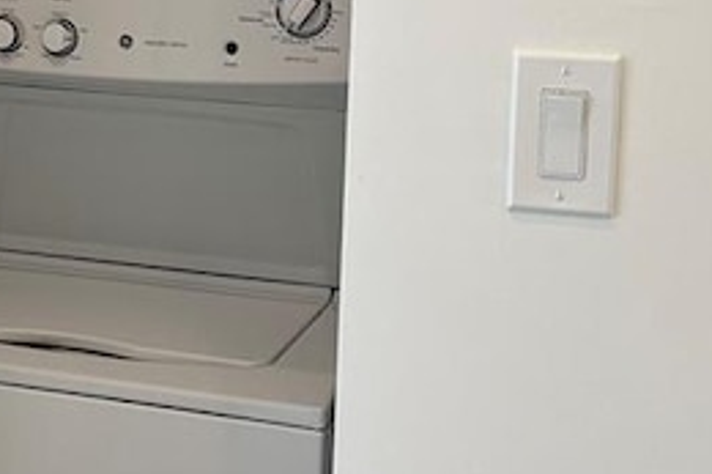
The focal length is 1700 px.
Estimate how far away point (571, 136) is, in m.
1.25
